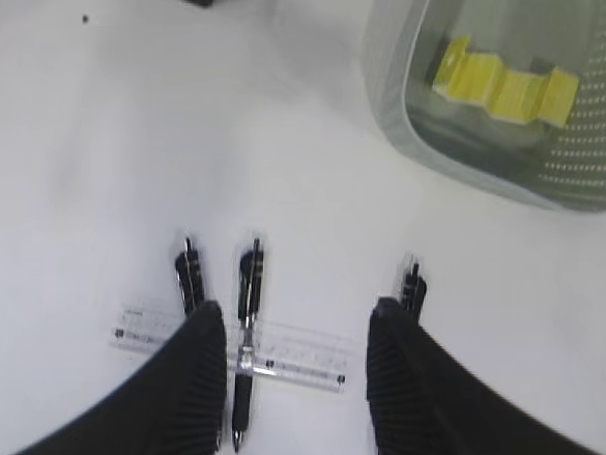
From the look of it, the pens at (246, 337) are 346 millimeters from the camera.
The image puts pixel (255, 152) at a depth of 348 millimeters.
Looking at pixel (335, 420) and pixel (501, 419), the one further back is pixel (335, 420).
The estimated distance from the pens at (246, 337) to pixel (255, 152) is 126 millimeters.
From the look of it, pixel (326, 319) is 357 millimeters from the camera.
